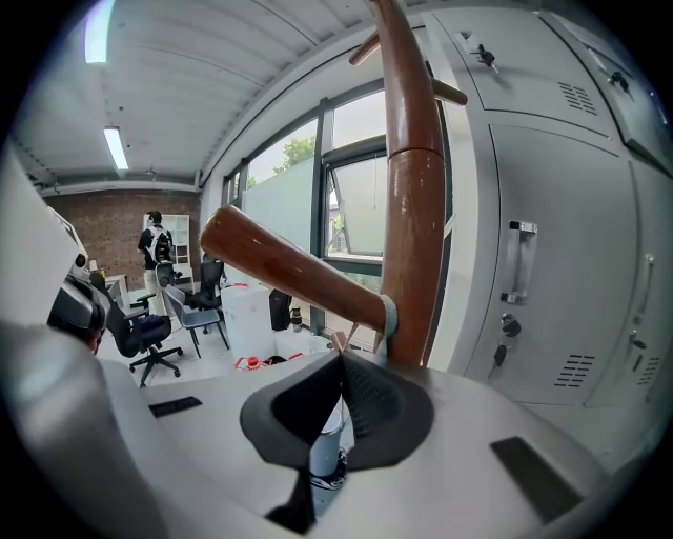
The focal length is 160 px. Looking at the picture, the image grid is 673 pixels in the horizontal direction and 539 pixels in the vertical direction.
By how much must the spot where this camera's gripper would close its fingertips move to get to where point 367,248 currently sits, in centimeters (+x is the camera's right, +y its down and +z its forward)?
(25.1, -23.7, 117.8)

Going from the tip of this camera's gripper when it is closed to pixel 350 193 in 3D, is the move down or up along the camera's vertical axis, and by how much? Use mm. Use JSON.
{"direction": "up", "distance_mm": 695}

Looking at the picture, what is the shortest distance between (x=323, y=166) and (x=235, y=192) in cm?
233.0

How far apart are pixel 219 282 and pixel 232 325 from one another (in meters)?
1.377

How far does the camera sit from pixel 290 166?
5.102 ft

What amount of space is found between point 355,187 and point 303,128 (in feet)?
3.459

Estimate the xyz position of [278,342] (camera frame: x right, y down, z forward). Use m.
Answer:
(-0.586, 0.700, 1.440)

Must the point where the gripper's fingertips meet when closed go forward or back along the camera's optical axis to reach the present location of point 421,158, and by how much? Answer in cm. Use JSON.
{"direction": "back", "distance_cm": 4.2}

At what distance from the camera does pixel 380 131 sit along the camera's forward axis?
970 mm

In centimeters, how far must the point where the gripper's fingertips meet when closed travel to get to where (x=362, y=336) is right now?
135.7

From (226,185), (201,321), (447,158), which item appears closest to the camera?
(447,158)

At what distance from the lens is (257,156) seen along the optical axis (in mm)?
1945

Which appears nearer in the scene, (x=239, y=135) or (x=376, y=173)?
(x=376, y=173)

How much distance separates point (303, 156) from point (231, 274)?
4.418 feet

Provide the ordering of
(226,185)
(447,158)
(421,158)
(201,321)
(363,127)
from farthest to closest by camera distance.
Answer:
(226,185) > (201,321) > (363,127) > (447,158) > (421,158)

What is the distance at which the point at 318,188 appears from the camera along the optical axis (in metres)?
1.225

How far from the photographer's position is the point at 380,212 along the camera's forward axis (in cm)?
114.0

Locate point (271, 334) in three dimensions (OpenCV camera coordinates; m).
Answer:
(-0.617, 0.588, 1.376)

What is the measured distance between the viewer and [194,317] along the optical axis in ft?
4.701

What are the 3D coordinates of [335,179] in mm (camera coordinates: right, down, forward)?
(-16, -794, 1264)

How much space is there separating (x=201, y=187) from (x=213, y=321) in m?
3.493

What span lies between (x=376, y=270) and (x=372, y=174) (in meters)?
0.724

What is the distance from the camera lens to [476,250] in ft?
0.569

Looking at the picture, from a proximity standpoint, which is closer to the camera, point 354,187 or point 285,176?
point 354,187

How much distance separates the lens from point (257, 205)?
1.926 m

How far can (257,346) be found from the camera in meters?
1.250

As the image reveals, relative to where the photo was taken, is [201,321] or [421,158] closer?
[421,158]
